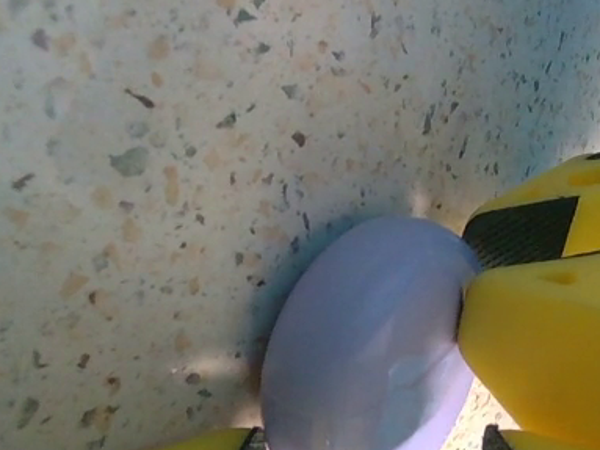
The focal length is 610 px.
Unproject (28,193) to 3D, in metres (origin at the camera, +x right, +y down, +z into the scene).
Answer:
(-0.027, -0.003, 0.065)

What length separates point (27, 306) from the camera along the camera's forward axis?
0.224ft

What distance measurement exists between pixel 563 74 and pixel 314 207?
97mm

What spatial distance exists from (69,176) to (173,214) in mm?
14

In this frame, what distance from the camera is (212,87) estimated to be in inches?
3.07

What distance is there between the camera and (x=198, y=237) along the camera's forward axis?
8.2 cm

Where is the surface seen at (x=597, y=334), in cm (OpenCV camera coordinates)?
(3.9, 1.4, 7.6)

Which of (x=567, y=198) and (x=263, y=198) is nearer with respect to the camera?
(x=263, y=198)

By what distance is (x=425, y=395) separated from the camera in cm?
9.8

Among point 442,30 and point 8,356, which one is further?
point 442,30

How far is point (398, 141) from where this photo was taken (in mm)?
110

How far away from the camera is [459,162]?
0.419 feet

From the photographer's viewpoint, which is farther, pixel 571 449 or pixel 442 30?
pixel 442 30

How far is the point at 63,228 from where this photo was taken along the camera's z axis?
0.069 m

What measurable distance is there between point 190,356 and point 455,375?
46 mm

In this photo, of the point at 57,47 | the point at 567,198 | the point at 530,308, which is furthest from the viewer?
the point at 567,198

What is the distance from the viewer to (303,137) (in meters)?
0.092

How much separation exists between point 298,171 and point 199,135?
0.019 m

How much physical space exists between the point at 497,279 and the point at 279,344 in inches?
1.36

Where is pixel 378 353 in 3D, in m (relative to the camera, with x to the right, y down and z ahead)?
(0.011, 0.018, 0.086)

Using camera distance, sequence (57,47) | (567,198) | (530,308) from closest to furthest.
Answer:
(57,47)
(530,308)
(567,198)

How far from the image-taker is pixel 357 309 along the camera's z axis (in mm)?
85

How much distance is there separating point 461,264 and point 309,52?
1.67 inches
